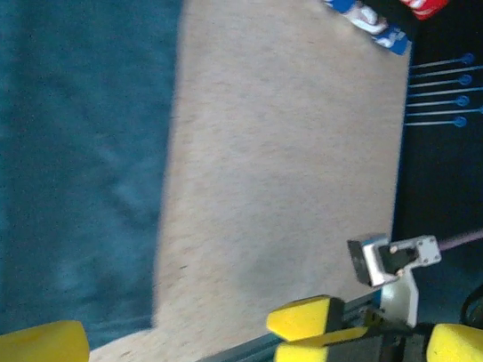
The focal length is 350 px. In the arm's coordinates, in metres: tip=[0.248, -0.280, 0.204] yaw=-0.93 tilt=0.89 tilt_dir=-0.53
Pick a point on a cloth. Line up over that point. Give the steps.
Cloth: pixel (72, 77)
Spot straight below the gripper: (33, 235)
Gap right in the picture ≈ 0.032 m
Gap up in the picture ≈ 0.101 m
Picture right, in the arm's axes = (cos(yaw), sin(yaw)) = (cos(-0.93), sin(-0.93)) = (0.598, -0.802)
Picture up, in the arm's axes = (-sin(yaw), cos(yaw)) = (0.802, 0.598)
Move = gap right × picture right + gap up × picture up = 0.032 × (0.598, -0.802) + 0.101 × (0.802, 0.598) = (0.100, 0.035) m
Target = tip + move = (0.248, -0.280) + (0.100, 0.035) = (0.348, -0.245) m
Distance to move = √(0.100² + 0.035²) = 0.106 m
Lined up before the move (within 0.02 m)? 0.106 ≥ 0.02, so no
